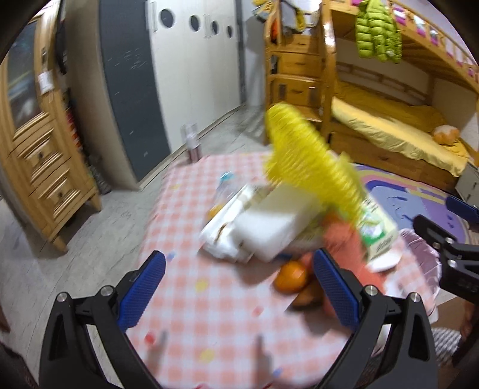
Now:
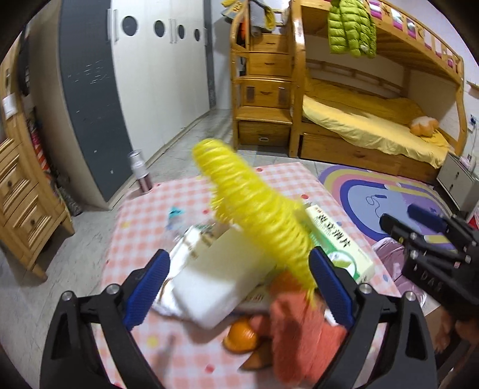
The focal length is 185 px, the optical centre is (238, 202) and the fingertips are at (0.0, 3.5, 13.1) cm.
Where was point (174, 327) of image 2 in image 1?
[225, 271]
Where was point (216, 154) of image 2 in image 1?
[287, 113]
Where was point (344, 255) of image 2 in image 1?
[374, 216]
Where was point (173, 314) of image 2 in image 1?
[227, 256]
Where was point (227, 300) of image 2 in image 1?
[287, 232]
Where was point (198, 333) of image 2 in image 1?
[248, 276]
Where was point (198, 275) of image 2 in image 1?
[259, 213]
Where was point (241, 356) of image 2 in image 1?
[288, 297]
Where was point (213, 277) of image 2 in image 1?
[274, 213]
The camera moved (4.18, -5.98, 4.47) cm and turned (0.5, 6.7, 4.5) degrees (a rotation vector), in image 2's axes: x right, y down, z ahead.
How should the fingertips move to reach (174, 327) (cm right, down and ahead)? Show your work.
Match in image 1: (225, 271)
Lens distortion: too large to triangulate
Estimated depth ≈ 17.7 cm
Right of the camera ≈ -7.8 cm
Down from the camera ≈ 15.2 cm
Offset = (right, down, depth) - fingertips = (-7.8, 15.2, 17.7) - (0.0, 3.5, 13.1) = (-7.8, 11.7, 4.6) cm
Would the fingertips close on that exact spot? no
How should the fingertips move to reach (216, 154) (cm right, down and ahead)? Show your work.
Match in image 1: (287, 113)
Lens distortion: too large to triangulate
Estimated depth ≈ 13.5 cm
Right of the camera = (x - centre x) · depth / focal length = (216 - 238) · 13.5 / 185 = -1.6 cm
Down from the camera = (y - centre y) · depth / focal length = (154 - 202) · 13.5 / 185 = -3.5 cm
Offset = (right, down, depth) - fingertips = (-1.6, -3.5, 13.5) - (0.0, 3.5, 13.1) = (-1.6, -7.0, 0.4) cm
Would the fingertips close on that exact spot? no
